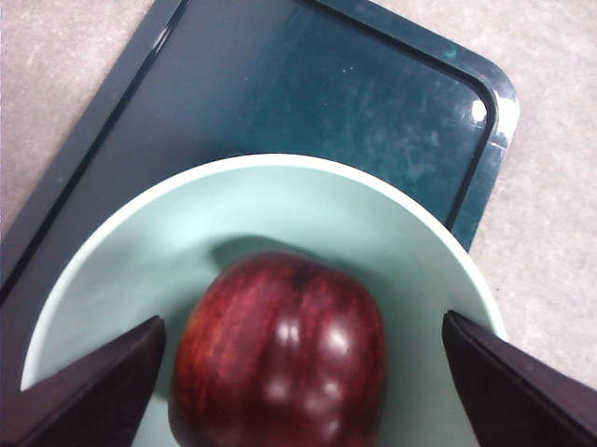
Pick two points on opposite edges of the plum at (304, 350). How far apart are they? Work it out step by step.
Physical size: about 6.0 cm
Endpoints: (178, 350), (386, 350)
Apparent size = 386 - 178 = 208 px
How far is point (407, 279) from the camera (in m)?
0.14
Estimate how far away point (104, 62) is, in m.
0.18
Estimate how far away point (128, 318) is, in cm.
13.1
